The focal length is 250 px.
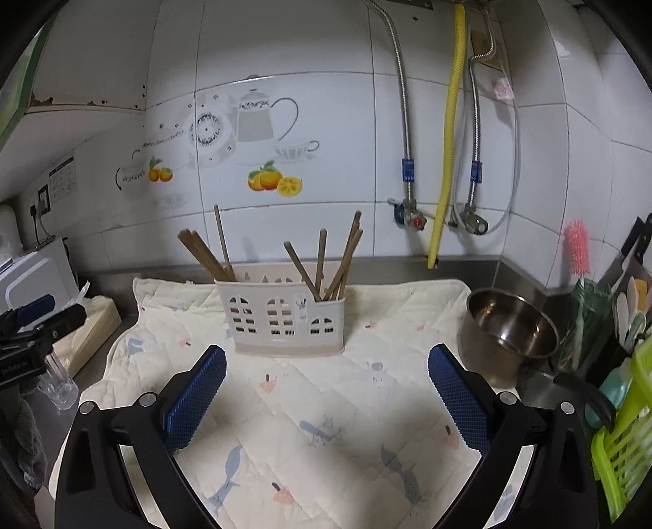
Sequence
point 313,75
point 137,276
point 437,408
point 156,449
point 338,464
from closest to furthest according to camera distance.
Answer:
point 156,449
point 338,464
point 437,408
point 313,75
point 137,276

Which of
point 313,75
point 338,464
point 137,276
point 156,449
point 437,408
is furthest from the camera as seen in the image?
point 137,276

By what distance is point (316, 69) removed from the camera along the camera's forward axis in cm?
32.9

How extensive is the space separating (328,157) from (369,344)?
1.109ft

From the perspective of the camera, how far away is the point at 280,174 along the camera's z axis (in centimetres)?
41.8

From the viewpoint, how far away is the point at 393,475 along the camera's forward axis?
0.695ft

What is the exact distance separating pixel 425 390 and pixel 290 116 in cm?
49.6

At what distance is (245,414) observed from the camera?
29.8 centimetres

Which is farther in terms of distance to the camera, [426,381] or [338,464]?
[426,381]

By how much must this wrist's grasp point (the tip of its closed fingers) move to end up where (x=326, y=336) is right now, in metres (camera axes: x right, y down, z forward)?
(0.001, 0.058, 0.263)

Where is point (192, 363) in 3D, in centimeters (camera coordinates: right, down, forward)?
(-23.3, 15.3, 37.8)

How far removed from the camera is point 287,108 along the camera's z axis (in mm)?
363

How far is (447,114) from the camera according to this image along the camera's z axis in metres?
0.31

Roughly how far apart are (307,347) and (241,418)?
0.524 feet

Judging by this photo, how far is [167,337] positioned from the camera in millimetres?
427

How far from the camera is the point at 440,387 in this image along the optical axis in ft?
0.31

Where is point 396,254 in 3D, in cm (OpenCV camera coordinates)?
(14.4, -4.4, 49.3)

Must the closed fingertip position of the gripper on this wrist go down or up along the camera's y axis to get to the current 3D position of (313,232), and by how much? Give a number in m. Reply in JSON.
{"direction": "up", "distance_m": 0.119}

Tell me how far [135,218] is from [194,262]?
186mm

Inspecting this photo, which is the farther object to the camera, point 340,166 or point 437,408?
point 340,166

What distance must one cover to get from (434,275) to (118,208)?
0.73 m

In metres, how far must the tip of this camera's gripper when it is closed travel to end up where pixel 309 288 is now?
0.21

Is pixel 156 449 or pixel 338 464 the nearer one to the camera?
pixel 156 449

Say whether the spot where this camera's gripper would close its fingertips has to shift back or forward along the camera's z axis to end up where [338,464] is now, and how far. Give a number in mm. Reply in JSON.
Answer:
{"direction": "forward", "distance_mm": 102}

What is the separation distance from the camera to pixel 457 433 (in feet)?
0.81

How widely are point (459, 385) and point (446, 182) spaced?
1.378 ft

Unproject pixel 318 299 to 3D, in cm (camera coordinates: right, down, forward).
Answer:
(-0.9, 3.3, 35.6)
